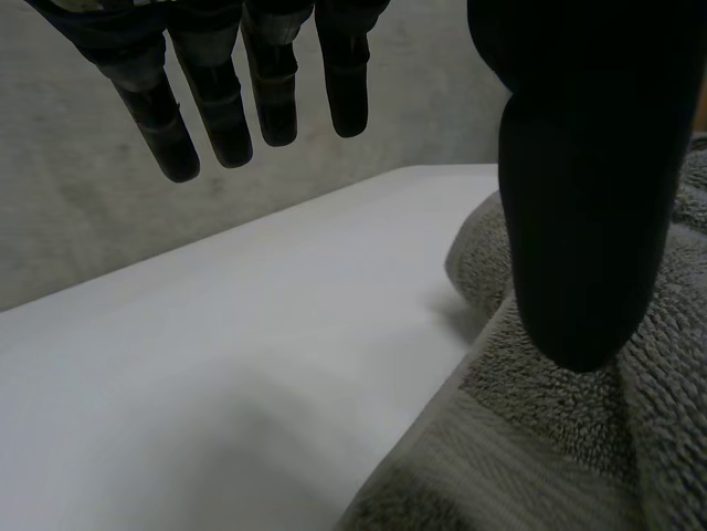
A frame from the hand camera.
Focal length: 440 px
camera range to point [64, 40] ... 51.3cm
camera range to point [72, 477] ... 22.4cm
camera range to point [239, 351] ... 31.7cm
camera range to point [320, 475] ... 19.8cm
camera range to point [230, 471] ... 20.8cm
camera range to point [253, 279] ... 45.8cm
